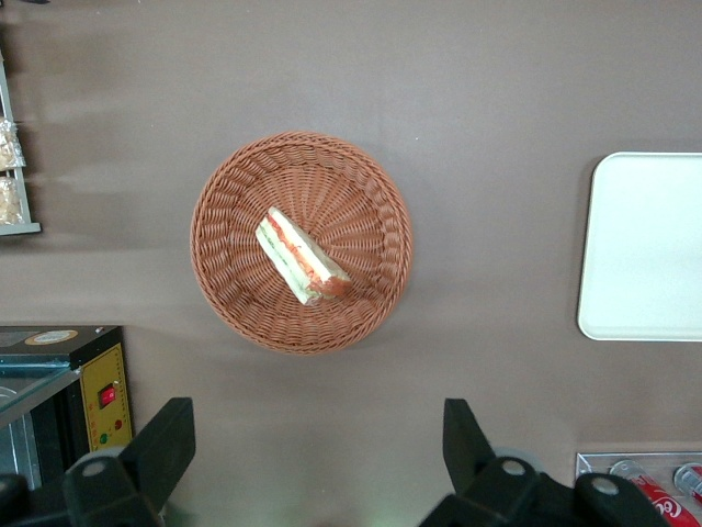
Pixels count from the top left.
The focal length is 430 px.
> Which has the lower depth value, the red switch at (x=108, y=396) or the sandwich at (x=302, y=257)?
The sandwich is nearer the lens.
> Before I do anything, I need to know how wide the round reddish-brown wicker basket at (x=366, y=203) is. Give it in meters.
Best guess: 0.29 meters.
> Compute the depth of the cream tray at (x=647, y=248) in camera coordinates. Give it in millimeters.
Looks like 595 millimeters.
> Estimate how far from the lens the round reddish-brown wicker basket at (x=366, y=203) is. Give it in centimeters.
59 centimeters or so.
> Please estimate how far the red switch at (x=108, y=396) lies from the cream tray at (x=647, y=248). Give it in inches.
Roughly 31 inches in a straight line.
